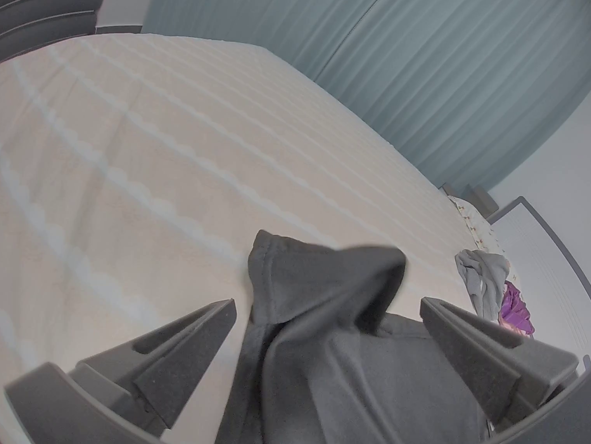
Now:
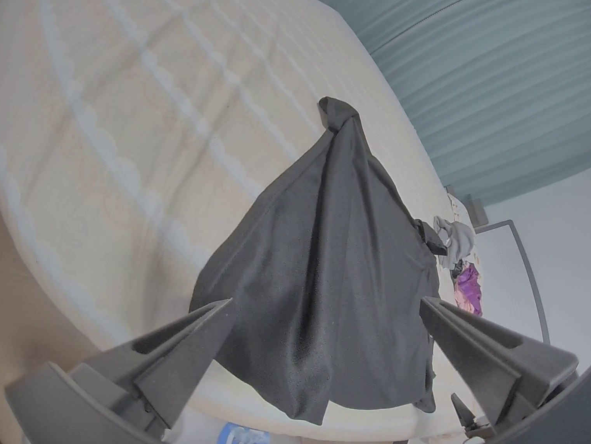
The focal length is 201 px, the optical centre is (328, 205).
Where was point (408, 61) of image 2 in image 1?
[359, 69]
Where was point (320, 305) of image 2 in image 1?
out of view
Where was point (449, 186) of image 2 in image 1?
[446, 184]
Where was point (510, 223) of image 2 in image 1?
[522, 200]
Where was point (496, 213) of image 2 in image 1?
[503, 194]
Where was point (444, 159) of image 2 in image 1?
[432, 158]
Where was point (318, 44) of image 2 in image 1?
[219, 105]
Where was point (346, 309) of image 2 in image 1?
out of view
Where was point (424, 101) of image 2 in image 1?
[391, 106]
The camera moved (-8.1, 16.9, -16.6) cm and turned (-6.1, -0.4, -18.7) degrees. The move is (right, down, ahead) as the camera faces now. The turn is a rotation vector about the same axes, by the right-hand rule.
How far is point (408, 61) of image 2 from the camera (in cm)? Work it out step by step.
In image 1: (359, 69)
Lens distortion: too large to triangulate
Estimated depth ≈ 120.8 cm
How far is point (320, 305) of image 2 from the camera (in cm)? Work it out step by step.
In image 1: out of view, so can't triangulate
Estimated depth ≈ 17.0 cm
